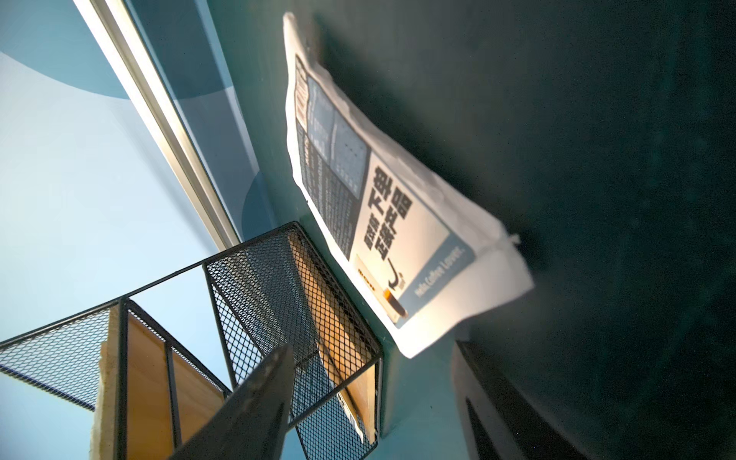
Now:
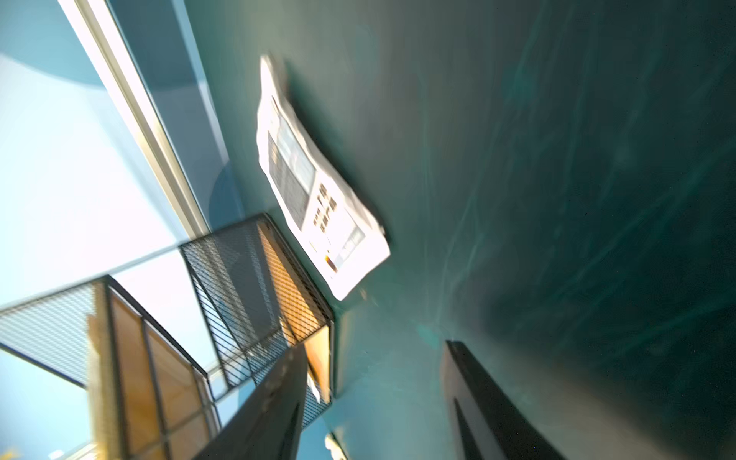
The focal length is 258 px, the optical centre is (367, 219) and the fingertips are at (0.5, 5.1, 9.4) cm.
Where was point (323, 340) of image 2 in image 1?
[369, 379]
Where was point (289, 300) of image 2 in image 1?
[325, 323]
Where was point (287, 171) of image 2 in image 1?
[324, 169]
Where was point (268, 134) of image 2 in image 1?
[296, 124]
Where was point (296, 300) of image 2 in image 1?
[334, 325]
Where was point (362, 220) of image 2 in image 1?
[464, 223]
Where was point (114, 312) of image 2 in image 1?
[129, 338]
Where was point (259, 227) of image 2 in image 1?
[289, 239]
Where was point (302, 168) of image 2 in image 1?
[344, 154]
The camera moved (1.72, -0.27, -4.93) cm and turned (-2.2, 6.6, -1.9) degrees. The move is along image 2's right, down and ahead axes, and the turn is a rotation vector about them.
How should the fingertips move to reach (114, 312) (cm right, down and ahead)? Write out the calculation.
Same point in image 1: (129, 338)
Lens distortion: small
Corrected for the turn = (129, 338) rotated by (2.2, -6.6, 1.9) degrees = (68, 331)
Shift in x = 68 − 114 = -46 px
Pixels from centre = 68 − 367 = -299 px
Depth = (focal length × move right − pixels from centre × move ahead) / shift = (258 × 1.72 − (-299) × (-4.93)) / (-46) = (443.76 − 1474.07) / (-46) = -1030.31 / (-46) = 22.4 cm
Right of the camera ≈ -22.0 cm
Down from the camera ≈ 7.5 cm
From the fingertips = (right, down, depth) − fingertips = (-22.0, 7.5, 22.4) − (0.5, 5.1, 9.4) = (-22.5, 2.4, 13.0) cm
Is that point where the fingertips would close? no
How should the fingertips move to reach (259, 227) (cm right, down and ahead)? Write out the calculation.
Same point in image 1: (289, 239)
Lens distortion: small
Corrected for the turn = (289, 239) rotated by (2.2, -6.6, 1.9) degrees = (255, 226)
Shift in x = 255 − 259 = -4 px, too small to triangulate
Depth by eye ≈ 30.5 cm
Right of the camera = (x − centre x) × depth / focal length = (259 − 367) × 30.5 / 258 = -12.8 cm
Down from the camera = (y − centre y) × depth / focal length = (227 − 219) × 30.5 / 258 = 0.9 cm
From the fingertips = (right, down, depth) − fingertips = (-12.8, 0.9, 30.5) − (0.5, 5.1, 9.4) = (-13.3, -4.2, 21.1) cm
Is that point where the fingertips would close? no
